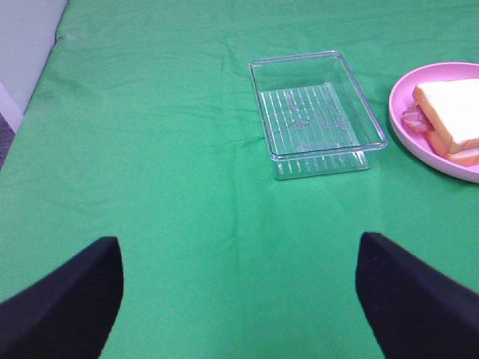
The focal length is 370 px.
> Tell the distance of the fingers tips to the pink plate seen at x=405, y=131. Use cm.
43.1 centimetres
